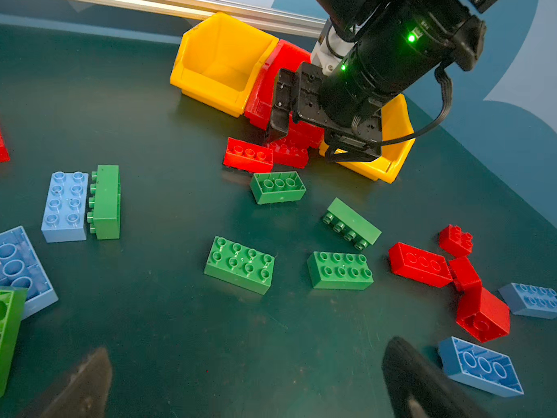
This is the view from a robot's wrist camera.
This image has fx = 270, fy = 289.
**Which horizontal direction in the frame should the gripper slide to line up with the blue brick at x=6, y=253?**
left

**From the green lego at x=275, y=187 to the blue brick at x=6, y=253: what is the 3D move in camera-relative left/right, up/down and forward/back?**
223 mm to the left / 52 mm down / 125 mm back

